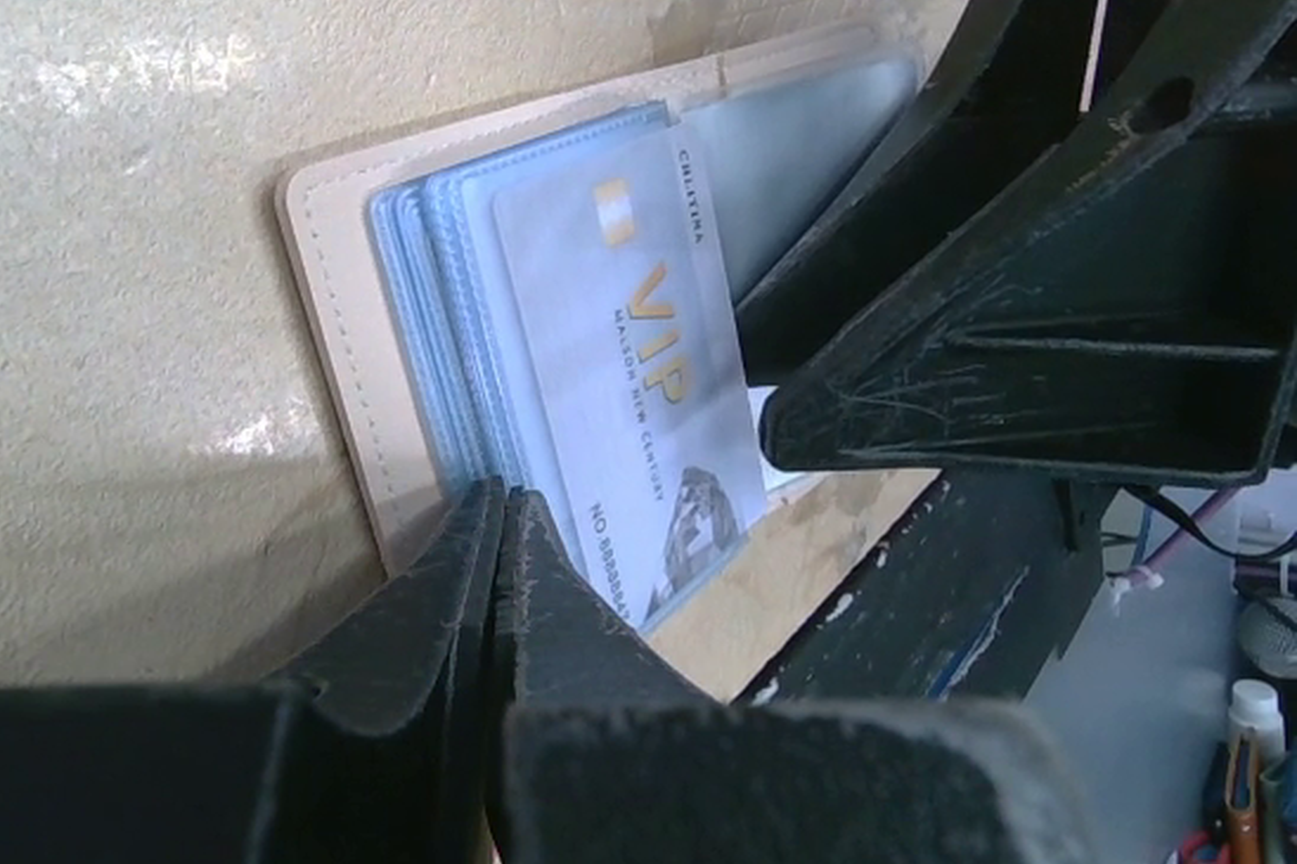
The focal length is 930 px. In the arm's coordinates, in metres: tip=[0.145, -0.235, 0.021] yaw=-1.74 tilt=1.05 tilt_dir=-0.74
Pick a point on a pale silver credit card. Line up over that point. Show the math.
Pale silver credit card: at (611, 242)
Going straight down, the gripper lands at: (460, 498)
Offset right in the image ≈ 0.022 m
Offset up in the image ≈ 0.043 m
Image right, in the arm's axes = (cos(yaw), sin(yaw)) = (cos(-1.74), sin(-1.74)) = (-0.168, -0.986)
Image up, in the arm's axes = (-sin(yaw), cos(yaw)) = (0.986, -0.168)
Move = offset right × image right + offset up × image up = 0.022 × (-0.168, -0.986) + 0.043 × (0.986, -0.168) = (0.039, -0.029) m
New position = tip + move = (0.145, -0.235) + (0.039, -0.029) = (0.184, -0.264) m
Length of the move = √(0.039² + (-0.029)²) = 0.049 m
Lined up to begin with (within 0.02 m)? 0.049 ≥ 0.02, so no
